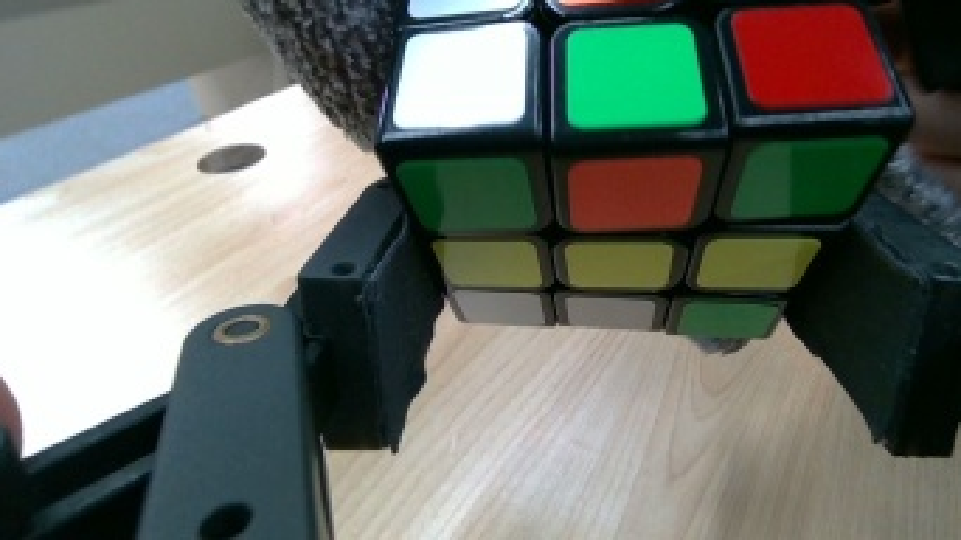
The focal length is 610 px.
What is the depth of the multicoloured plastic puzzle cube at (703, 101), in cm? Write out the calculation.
Real span ~ 5.9 cm
Endpoints: (386, 101), (906, 101)
Span in pixels = 906 - 386 = 520 px
Depth = focal length * real span / span in pixels = 610 * 5.9 / 520 = 6.9 cm
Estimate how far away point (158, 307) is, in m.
0.32
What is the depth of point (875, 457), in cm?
23.0
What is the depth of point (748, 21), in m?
0.07
